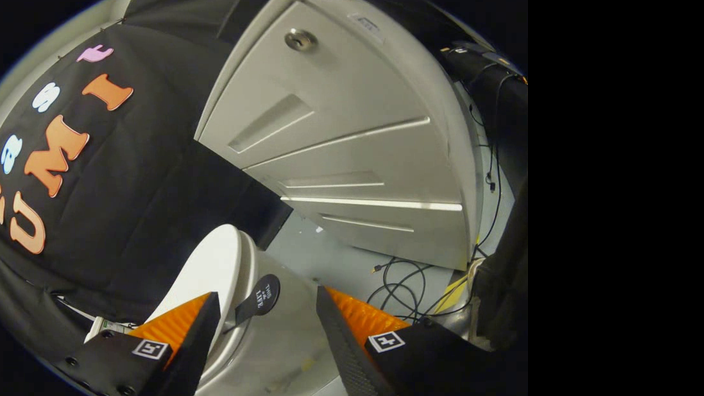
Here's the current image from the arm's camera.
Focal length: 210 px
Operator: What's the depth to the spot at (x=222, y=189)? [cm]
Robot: approximately 125.8 cm
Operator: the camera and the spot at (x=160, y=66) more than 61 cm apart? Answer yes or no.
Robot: yes
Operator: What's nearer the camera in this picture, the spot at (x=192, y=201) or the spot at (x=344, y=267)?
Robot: the spot at (x=344, y=267)
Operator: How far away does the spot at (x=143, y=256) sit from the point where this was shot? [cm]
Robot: approximately 101.9 cm
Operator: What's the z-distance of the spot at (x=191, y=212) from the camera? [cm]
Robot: approximately 116.7 cm
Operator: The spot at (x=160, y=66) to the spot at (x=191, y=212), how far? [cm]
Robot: approximately 109.9 cm
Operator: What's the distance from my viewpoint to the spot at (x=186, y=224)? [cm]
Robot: approximately 115.7 cm
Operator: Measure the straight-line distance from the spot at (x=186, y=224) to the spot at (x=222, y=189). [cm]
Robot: approximately 32.8 cm
